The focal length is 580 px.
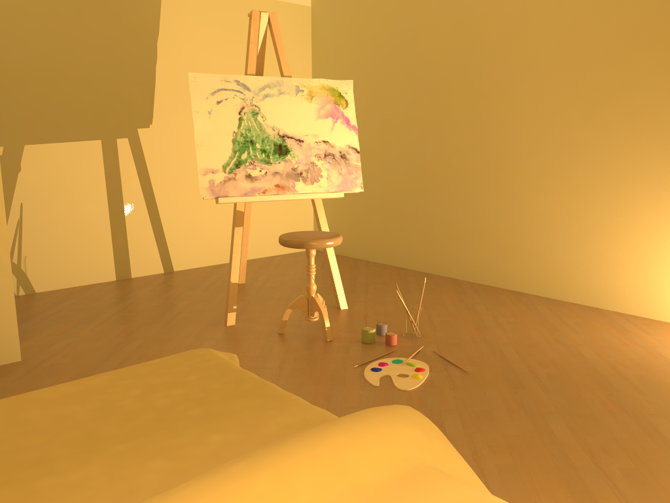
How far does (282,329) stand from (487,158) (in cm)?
202

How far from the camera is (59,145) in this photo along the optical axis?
4129 mm

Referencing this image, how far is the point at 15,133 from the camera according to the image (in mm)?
3937

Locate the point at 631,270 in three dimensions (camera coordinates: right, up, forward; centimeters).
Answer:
(180, -11, 353)

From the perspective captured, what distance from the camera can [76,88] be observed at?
4.16 metres

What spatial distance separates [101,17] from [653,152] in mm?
3806

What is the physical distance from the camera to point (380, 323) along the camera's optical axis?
3228mm

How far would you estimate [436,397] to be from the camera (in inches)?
95.0

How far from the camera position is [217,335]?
3.22 meters

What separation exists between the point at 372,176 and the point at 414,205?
54 cm

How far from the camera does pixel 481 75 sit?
4143mm

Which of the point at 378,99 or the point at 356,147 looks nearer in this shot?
the point at 356,147

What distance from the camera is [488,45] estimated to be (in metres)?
4.07

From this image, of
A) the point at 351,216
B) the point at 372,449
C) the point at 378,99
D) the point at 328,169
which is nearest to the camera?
the point at 372,449

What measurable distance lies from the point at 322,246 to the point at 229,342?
72 cm

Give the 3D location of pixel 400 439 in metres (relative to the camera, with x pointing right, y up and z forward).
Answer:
(0.13, -0.38, 1.16)

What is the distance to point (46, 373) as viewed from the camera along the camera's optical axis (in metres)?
2.68

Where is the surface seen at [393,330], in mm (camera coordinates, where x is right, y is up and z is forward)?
(331, -446, 3281)

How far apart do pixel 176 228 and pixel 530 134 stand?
9.33ft

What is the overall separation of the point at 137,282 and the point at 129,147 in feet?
3.41

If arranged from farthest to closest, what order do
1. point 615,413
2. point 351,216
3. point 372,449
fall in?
point 351,216, point 615,413, point 372,449

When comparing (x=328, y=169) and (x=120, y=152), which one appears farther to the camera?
(x=120, y=152)

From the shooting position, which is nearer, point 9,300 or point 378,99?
point 9,300
